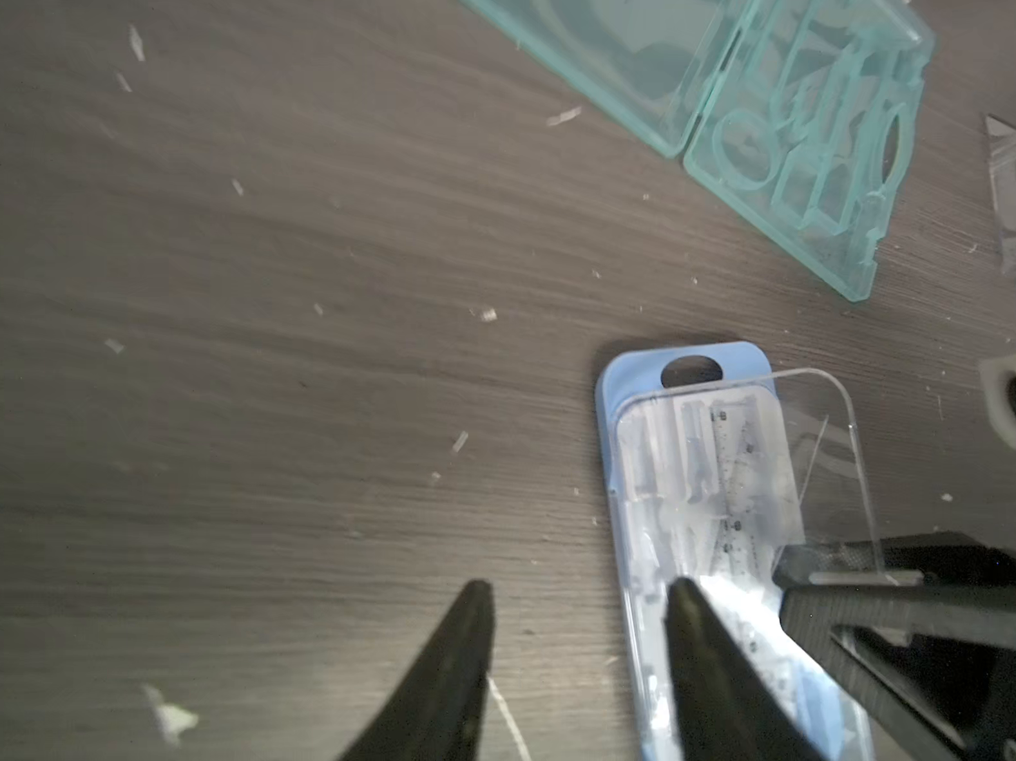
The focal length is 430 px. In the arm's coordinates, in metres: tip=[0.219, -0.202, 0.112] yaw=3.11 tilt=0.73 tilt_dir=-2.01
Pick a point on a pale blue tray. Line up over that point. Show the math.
Pale blue tray: pixel (768, 78)
Going straight down, the gripper lands at: (489, 530)
Error right in the image: about 0.180 m
Error up in the image: about 0.263 m
Image right, in the arm's axes = (cos(yaw), sin(yaw)) = (cos(3.11), sin(3.11)) = (-1.000, 0.032)
Image up, in the arm's axes = (-sin(yaw), cos(yaw)) = (-0.032, -1.000)
Move = error right * image right + error up * image up = 0.180 * (-1.000, 0.032) + 0.263 * (-0.032, -1.000) = (-0.188, -0.257) m
Target = tip + move = (0.219, -0.202) + (-0.188, -0.257) = (0.031, -0.459) m
Distance to move = sqrt((-0.188)^2 + (-0.257)^2) = 0.318 m
Lined up already (within 0.02 m)? 0.318 >= 0.02, so no
